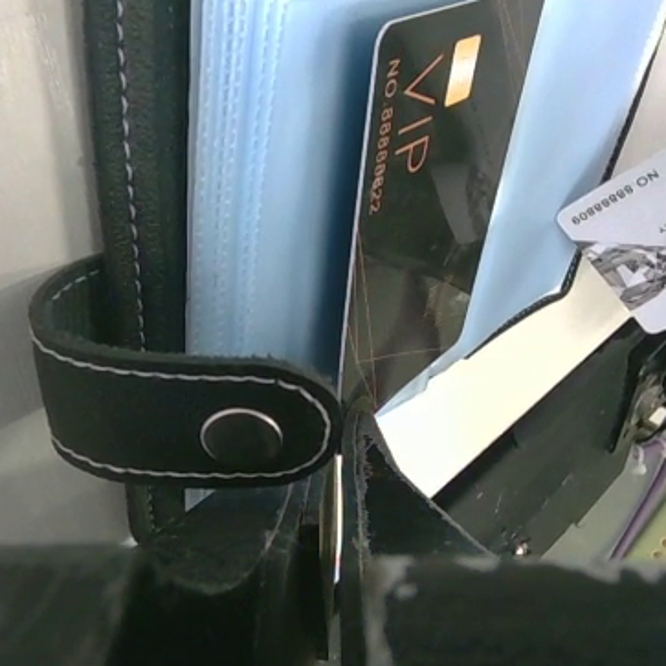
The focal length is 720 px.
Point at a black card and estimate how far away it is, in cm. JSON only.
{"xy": [452, 65], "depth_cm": 11.9}
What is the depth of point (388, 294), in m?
0.139
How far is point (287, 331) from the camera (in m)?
0.127
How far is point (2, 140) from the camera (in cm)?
8.6
